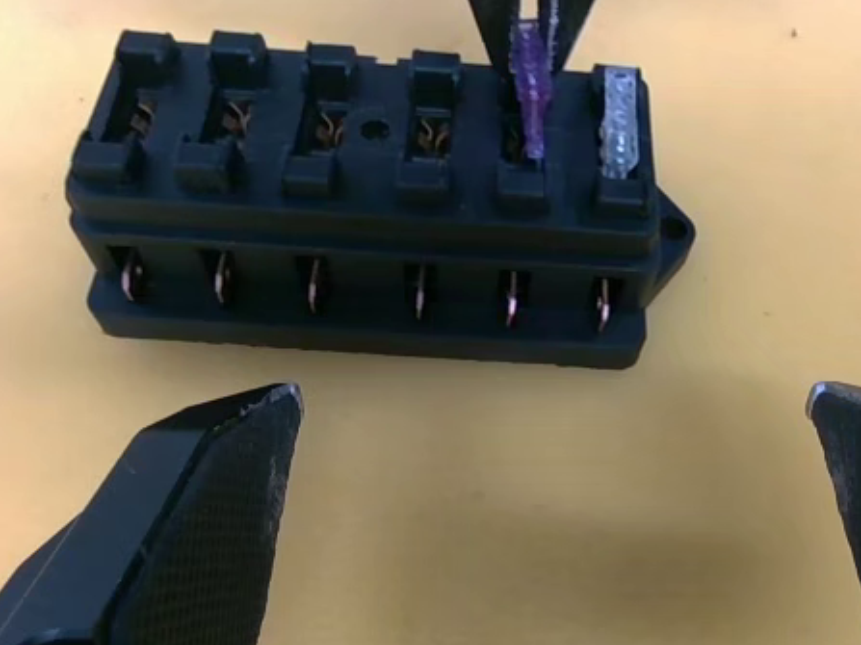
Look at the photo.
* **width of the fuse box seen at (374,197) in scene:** 5 centimetres
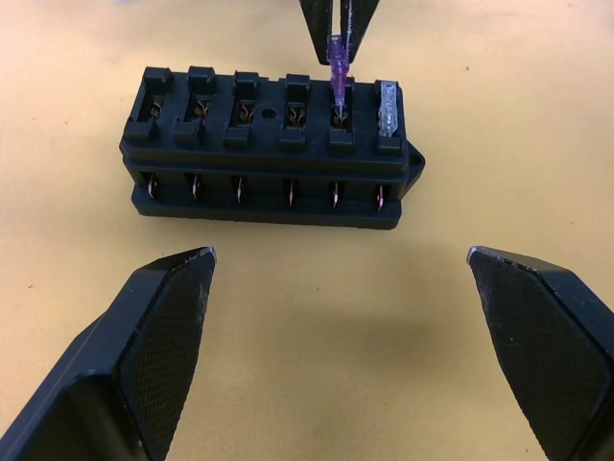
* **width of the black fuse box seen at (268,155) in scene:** 5 centimetres
